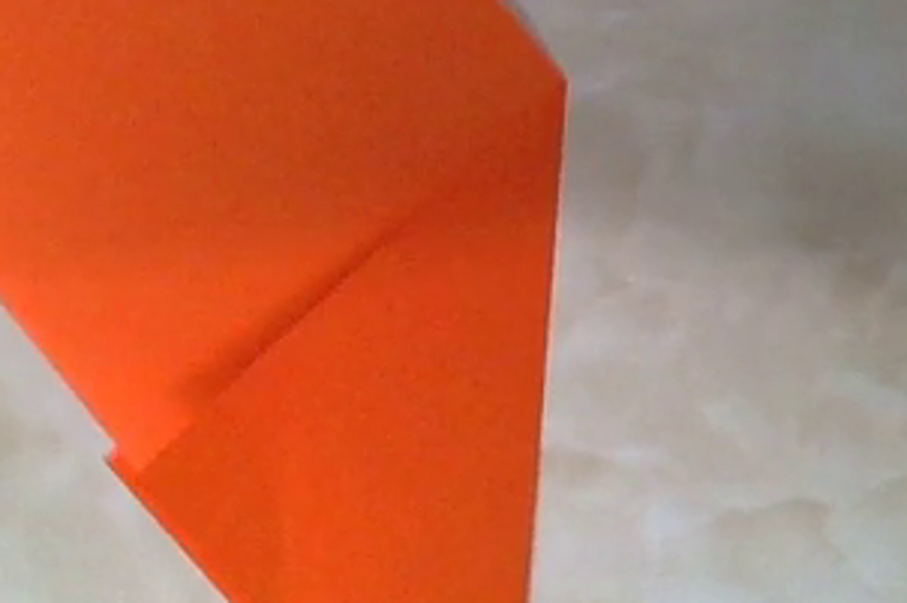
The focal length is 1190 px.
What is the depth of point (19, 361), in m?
0.226
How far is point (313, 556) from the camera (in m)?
0.185
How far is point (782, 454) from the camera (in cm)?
19.4
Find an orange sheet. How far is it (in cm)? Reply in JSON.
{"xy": [145, 22], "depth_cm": 19.8}
